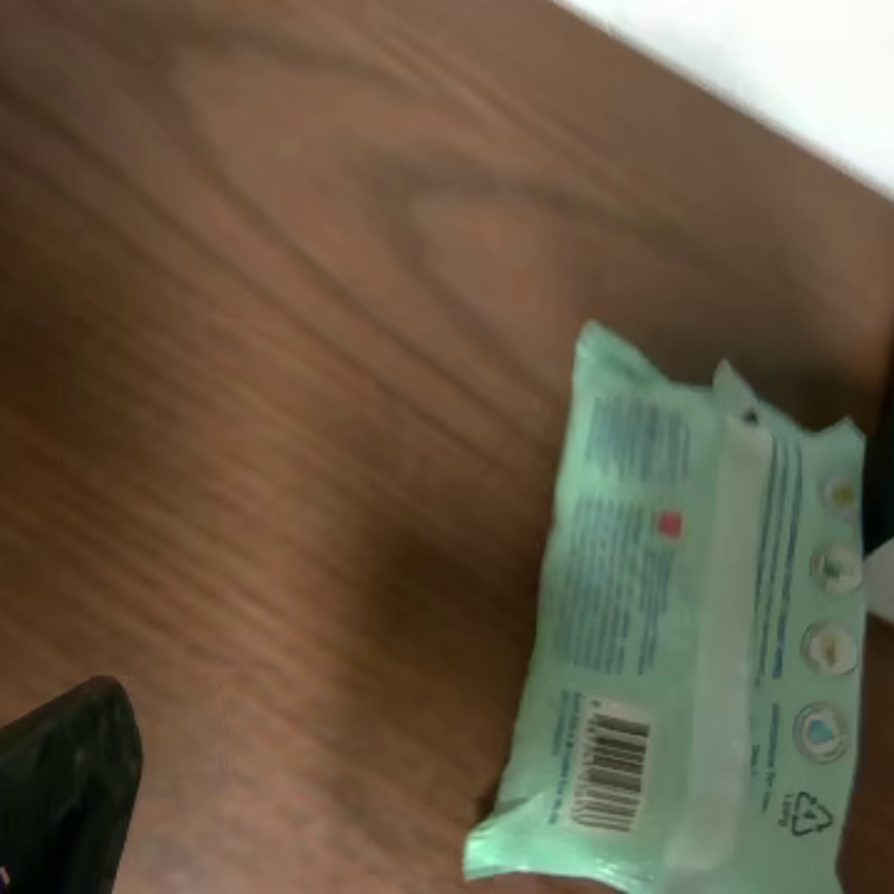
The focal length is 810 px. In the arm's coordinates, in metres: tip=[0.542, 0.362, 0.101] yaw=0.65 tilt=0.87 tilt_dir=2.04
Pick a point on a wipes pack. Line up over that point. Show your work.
Wipes pack: pixel (708, 798)
Going straight down, the gripper lands at: (436, 768)
Error right in the picture ≈ 0.064 m
Error up in the picture ≈ -0.006 m
Picture right, in the arm's axes = (cos(yaw), sin(yaw)) = (cos(0.65), sin(0.65)) = (0.796, 0.605)
Picture up, in the arm's axes = (-sin(yaw), cos(yaw)) = (-0.605, 0.796)
Move = error right × picture right + error up × picture up = 0.064 × (0.796, 0.605) + (-0.006) × (-0.605, 0.796) = (0.055, 0.034) m
Goal = tip + move = (0.542, 0.362) + (0.055, 0.034) = (0.597, 0.396) m
Length of the move = √(0.055² + 0.034²) = 0.065 m
Lined up before moving (within 0.02 m)? 0.065 ≥ 0.02, so no
